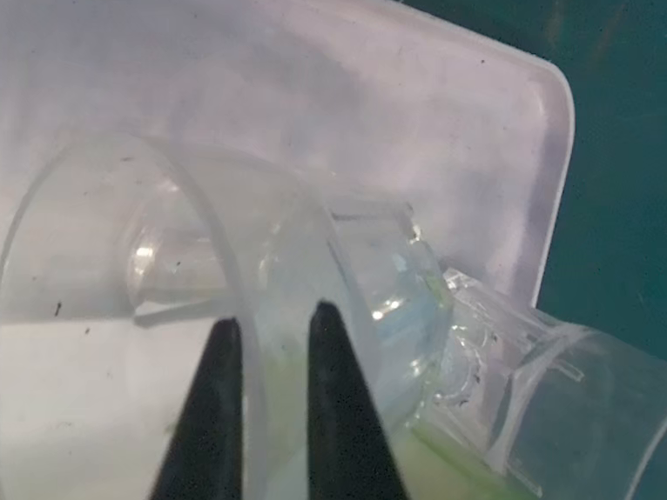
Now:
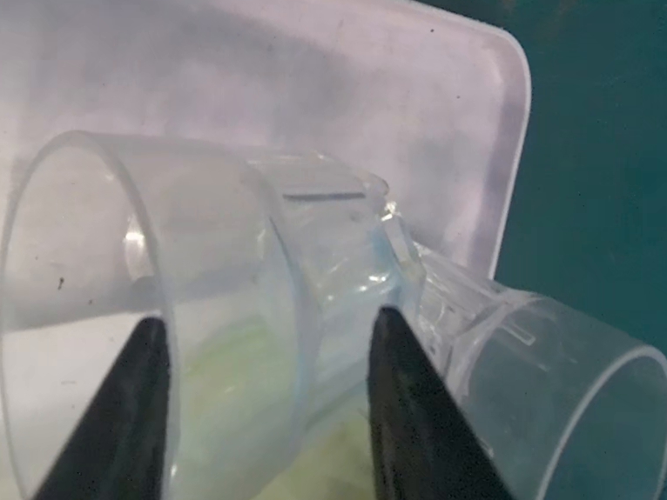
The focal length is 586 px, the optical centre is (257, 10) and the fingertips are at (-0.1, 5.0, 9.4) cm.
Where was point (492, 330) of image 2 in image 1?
[548, 363]
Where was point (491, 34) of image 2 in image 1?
[539, 67]
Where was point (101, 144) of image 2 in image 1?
[168, 156]
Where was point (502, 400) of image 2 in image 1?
[553, 436]
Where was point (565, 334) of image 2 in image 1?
[618, 369]
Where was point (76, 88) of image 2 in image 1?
[157, 105]
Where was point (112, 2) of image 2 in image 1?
[194, 21]
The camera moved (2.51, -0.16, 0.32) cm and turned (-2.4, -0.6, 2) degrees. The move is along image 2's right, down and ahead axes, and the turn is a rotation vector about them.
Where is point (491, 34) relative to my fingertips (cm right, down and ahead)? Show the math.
Match in image 1: (539, 67)
Lens distortion: small
Without the rotation = (539, 67) rotated by (2.4, 0.6, -2) degrees = (547, 33)
Parallax in x = 547 - 491 = 56 px
Pixels from centre = 547 - 257 = 290 px
Depth = (focal length · move right - pixels from centre · move ahead) / parallax = (586 · 2.51 - 290 · 0.32) / 56 = (1470.86 - 92.8) / 56 = 1378.06 / 56 = 24.6 cm
Right of the camera = (x - centre x) · depth / focal length = (491 - 257) · 24.6 / 586 = 9.8 cm
Down from the camera = (y - centre y) · depth / focal length = (34 - 10) · 24.6 / 586 = 1.0 cm
From the fingertips = (right, down, depth) - fingertips = (9.8, 1.0, 24.6) - (-0.1, 5.0, 9.4) = (9.9, -4.0, 15.2) cm
Would closing now pinch that exact spot? no
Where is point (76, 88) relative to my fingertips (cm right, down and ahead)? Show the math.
Match in image 1: (157, 105)
Lens distortion: small
Without the rotation = (157, 105) rotated by (2.4, 0.6, -2) degrees = (167, 83)
Parallax in x = 167 - 76 = 91 px
Pixels from centre = 167 - 257 = -90 px
Depth = (focal length · move right - pixels from centre · move ahead) / parallax = (586 · 2.51 - (-90) · 0.32) / 91 = (1470.86 - (-28.8)) / 91 = 1499.66 / 91 = 16.5 cm
Right of the camera ≈ -5.1 cm
Down from the camera ≈ 2.0 cm
From the fingertips = (right, down, depth) - fingertips = (-5.1, 2.0, 16.5) - (-0.1, 5.0, 9.4) = (-5.0, -3.0, 7.1) cm
Would closing now pinch that exact spot? no
